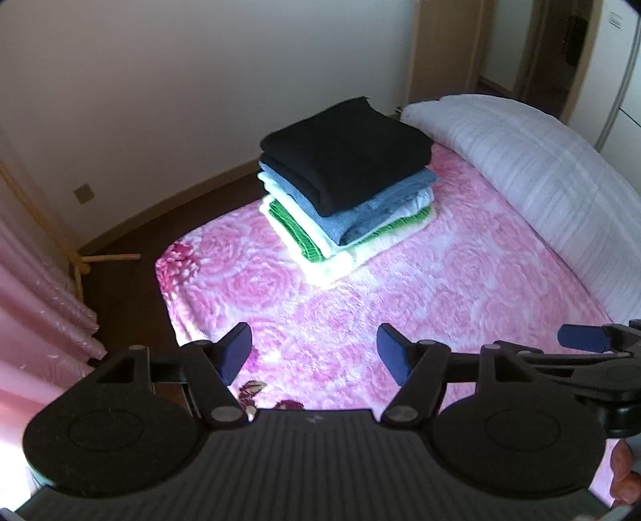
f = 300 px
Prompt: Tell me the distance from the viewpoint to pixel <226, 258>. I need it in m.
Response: 0.619 m

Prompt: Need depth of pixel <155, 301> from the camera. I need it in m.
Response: 1.146 m

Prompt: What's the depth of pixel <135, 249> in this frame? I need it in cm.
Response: 131.8 cm

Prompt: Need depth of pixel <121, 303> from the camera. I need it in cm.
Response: 113.7 cm

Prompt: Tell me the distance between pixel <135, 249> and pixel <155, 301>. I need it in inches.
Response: 14.2 in

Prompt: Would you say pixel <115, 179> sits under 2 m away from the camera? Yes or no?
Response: yes

